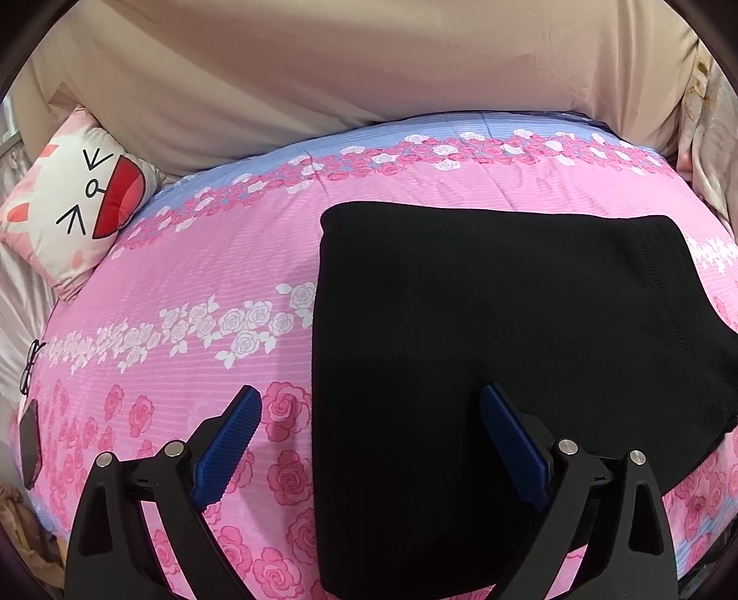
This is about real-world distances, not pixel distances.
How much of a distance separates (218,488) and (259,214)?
310 millimetres

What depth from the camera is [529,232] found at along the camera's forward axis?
0.489ft

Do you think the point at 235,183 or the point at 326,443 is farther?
the point at 235,183

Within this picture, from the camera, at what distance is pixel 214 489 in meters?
0.065

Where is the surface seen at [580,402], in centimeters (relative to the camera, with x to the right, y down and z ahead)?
(9.4, 4.2, 9.7)

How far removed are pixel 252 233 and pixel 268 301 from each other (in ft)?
0.383

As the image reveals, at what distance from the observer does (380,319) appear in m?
0.130

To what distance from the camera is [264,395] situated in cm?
16.5

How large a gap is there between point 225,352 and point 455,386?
0.162m

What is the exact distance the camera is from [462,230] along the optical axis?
0.150 m

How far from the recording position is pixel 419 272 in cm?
13.7

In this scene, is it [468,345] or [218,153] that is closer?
[468,345]

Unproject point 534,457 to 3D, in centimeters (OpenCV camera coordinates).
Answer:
(4.7, 4.2, 6.4)

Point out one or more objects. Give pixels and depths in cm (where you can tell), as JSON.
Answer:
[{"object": "black pants", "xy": [498, 360], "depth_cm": 11.5}, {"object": "beige cover", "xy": [369, 79], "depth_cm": 32.6}, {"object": "dark phone", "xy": [29, 442]}, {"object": "white cat-face cushion", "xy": [69, 203]}, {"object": "pink rose-print bedspread", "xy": [193, 259], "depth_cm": 28.4}]

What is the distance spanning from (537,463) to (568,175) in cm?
37.0

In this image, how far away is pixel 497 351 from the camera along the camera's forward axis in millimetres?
117

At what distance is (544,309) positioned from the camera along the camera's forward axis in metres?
0.121

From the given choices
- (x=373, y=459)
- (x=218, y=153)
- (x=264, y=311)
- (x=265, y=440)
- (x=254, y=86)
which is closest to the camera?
(x=373, y=459)
